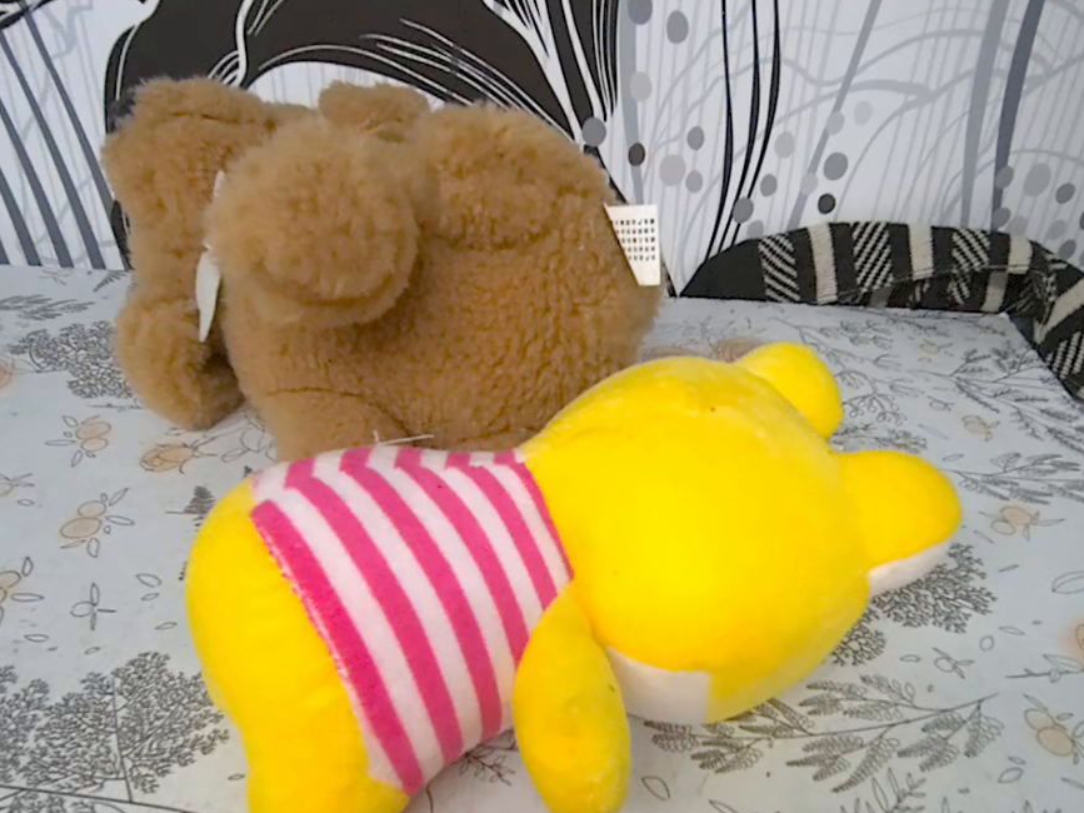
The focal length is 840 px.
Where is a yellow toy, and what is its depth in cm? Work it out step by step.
Pixel: (643, 567)
Opposite edges: (222, 707), (956, 501)
Apparent span = √((956 − 222)² + (707 − 501)²) = 762 px
Actual span ≈ 18.8 cm
Distance from the camera = focal length × actual span ÷ apparent span = 840 × 18.8 ÷ 762 = 20.7 cm
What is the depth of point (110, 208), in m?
0.45
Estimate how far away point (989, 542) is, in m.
0.32
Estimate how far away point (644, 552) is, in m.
0.20
